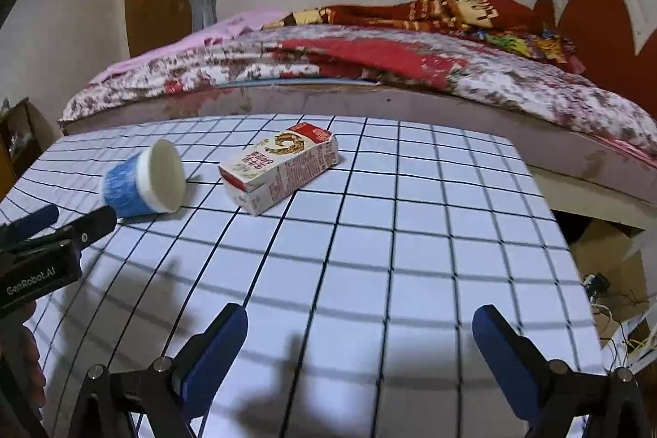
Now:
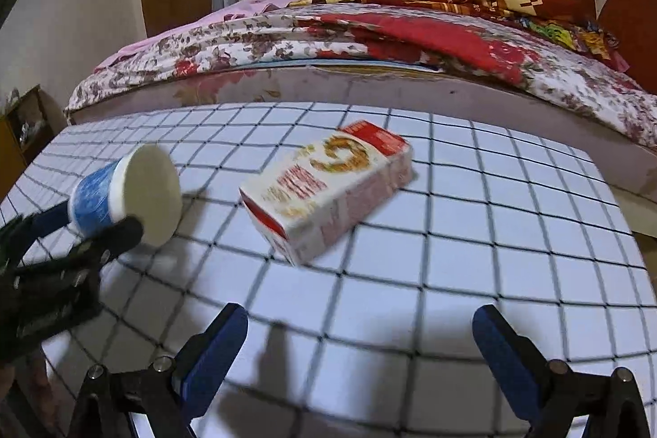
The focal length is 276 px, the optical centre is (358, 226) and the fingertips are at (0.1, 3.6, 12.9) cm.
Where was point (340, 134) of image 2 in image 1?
[287, 132]
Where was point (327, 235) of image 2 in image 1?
[274, 193]
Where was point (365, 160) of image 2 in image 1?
[301, 147]
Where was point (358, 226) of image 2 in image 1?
[298, 191]
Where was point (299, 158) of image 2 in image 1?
[257, 147]
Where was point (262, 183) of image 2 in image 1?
[232, 162]
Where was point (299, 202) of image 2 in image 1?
[255, 170]
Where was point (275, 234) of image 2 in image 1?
[239, 191]
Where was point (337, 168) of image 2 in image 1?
[282, 152]
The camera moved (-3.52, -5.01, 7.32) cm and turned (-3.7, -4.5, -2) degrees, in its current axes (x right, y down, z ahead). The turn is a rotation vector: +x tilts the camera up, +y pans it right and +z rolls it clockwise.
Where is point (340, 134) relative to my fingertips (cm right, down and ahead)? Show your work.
Same point in image 1: (287, 132)
Lens distortion: too large to triangulate
Depth by eye ≈ 18.6 cm
Right of the camera ≈ -1.3 cm
Down from the camera ≈ -6.5 cm
Offset = (right, down, depth) - fingertips = (-1.3, -6.5, 18.6) - (0.1, 3.6, 12.9) = (-1.4, -10.1, 5.7) cm
Between the fingers? no
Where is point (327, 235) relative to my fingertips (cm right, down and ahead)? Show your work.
Same point in image 1: (274, 193)
Lens distortion: small
Corrected for the turn = (274, 193) rotated by (3.7, 4.5, 2) degrees = (298, 173)
Parallax in y = 173 - 235 = -62 px
Pixels from centre = 173 - 226 = -53 px
Depth = (focal length · move down - pixels from centre · move ahead) / parallax = (276 · (-5.01) - (-53) · 7.32) / (-62) = (-1382.76 - (-387.96)) / (-62) = -994.8 / (-62) = 16.0 cm
Right of the camera = (x - centre x) · depth / focal length = (327 - 358) · 16.0 / 276 = -1.8 cm
Down from the camera = (y - centre y) · depth / focal length = (235 - 226) · 16.0 / 276 = 0.5 cm
Offset = (right, down, depth) - fingertips = (-1.8, 0.5, 16.0) - (0.1, 3.6, 12.9) = (-1.9, -3.1, 3.1) cm
Between the fingers? no
